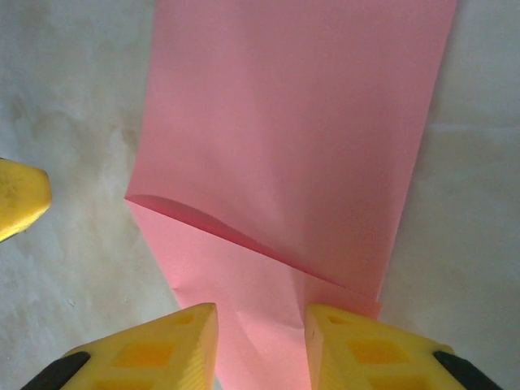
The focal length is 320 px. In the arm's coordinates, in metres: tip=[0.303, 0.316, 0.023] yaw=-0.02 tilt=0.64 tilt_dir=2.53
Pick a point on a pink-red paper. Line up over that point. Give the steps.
Pink-red paper: pixel (286, 111)
Spot straight below the gripper: (280, 305)
Error right in the picture ≈ 0.002 m
Error up in the picture ≈ 0.061 m
Picture right, in the arm's axes = (cos(yaw), sin(yaw)) = (cos(-0.02), sin(-0.02)) = (1.000, -0.020)
Picture up, in the arm's axes = (-sin(yaw), cos(yaw)) = (0.020, 1.000)
Move = error right × picture right + error up × picture up = 0.002 × (1.000, -0.020) + 0.061 × (0.020, 1.000) = (0.003, 0.061) m
Goal = tip + move = (0.303, 0.316) + (0.003, 0.061) = (0.306, 0.377) m
Length of the move = √(0.003² + 0.061²) = 0.061 m
Already lined up (within 0.02 m)? 0.061 ≥ 0.02, so no
